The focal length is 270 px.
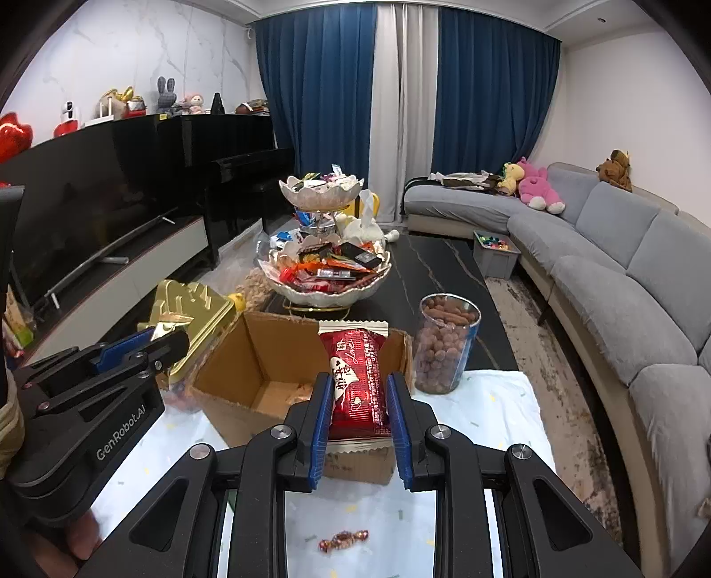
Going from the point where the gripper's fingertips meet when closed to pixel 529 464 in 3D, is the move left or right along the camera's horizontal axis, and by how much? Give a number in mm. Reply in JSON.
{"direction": "right", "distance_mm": 45}

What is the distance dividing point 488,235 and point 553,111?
1.794 metres

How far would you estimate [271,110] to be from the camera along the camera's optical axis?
2126 mm

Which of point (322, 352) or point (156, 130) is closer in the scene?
point (322, 352)

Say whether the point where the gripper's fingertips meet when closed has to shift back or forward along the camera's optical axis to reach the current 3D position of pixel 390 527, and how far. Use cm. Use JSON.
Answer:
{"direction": "forward", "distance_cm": 12.5}

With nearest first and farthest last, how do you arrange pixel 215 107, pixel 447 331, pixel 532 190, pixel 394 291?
pixel 447 331 → pixel 394 291 → pixel 215 107 → pixel 532 190

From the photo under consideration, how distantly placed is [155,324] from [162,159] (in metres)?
1.663

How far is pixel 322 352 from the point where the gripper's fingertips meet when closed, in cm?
25.3

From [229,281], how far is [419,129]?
2.370m

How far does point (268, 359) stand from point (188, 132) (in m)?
1.783

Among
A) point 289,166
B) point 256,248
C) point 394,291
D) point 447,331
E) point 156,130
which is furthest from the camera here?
point 289,166

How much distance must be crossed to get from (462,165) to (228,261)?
2432 millimetres

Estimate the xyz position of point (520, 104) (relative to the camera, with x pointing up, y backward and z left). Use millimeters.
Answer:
(1876, -1702, -1495)

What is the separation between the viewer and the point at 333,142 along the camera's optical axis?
2.187m

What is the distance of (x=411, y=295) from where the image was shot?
2.273 feet

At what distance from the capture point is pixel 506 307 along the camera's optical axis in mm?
1361

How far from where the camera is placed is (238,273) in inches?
22.17

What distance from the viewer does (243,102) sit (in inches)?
80.05

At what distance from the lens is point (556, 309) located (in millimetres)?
1049

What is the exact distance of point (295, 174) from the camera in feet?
7.920

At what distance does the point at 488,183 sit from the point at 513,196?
1.162ft

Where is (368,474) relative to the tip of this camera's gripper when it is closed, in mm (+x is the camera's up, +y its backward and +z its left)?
(-162, -151, -9)

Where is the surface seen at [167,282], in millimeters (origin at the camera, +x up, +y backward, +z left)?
(37, -351, 300)

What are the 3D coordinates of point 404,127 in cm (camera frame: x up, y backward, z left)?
(159.3, -205.6, -40.1)

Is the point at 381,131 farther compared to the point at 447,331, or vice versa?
the point at 381,131

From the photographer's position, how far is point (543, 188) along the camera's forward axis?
67.33 inches

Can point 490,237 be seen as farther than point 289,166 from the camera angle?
No
